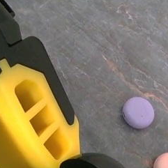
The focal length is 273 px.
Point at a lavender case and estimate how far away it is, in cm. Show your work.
Position in the image: (139, 112)
Opposite edges: (122, 113), (154, 113)
Apparent span = 154 − 122 = 32 px
Real span ≈ 4.9 cm
Distance from the camera = focal length × real span ÷ apparent span = 273 × 4.9 ÷ 32 = 41.8 cm
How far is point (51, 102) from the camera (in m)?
0.106
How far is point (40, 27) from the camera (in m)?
0.433
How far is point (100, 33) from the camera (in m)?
0.472
